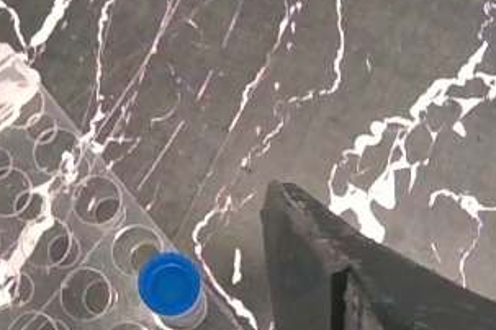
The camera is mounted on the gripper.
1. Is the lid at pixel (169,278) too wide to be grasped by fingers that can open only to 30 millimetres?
No
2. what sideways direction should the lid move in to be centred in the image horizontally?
right
